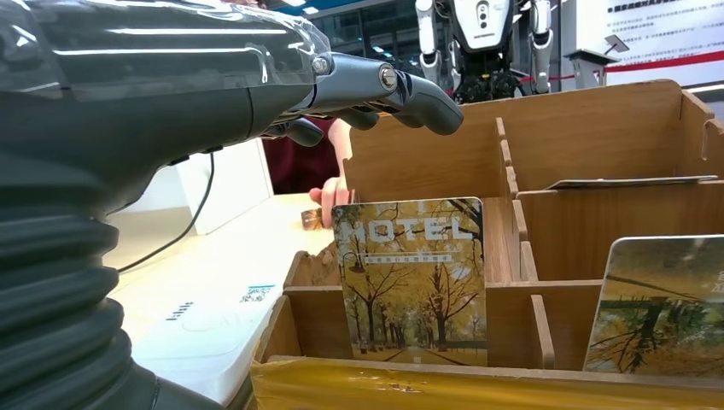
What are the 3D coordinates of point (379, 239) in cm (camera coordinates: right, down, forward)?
(0.6, 1.1, 12.7)

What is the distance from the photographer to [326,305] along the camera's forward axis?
0.143m

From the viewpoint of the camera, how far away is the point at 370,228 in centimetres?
12.7

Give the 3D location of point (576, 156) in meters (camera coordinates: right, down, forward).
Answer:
(0.123, -0.029, 0.210)

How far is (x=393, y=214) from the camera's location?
12.4 centimetres

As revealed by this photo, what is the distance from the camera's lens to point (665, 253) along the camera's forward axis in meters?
0.088

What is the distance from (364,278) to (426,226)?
0.096 feet

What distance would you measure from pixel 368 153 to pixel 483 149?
0.070 m

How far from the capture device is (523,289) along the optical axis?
122mm

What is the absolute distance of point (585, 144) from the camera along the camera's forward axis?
207 millimetres

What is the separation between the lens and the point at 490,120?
0.705 feet

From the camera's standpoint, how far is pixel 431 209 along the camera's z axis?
12.1 centimetres

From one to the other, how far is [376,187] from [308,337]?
11.6 centimetres

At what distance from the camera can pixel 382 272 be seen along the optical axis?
130 millimetres

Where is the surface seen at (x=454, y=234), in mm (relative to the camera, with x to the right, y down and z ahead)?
(30, 9, 122)

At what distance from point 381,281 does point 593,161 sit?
0.512 ft
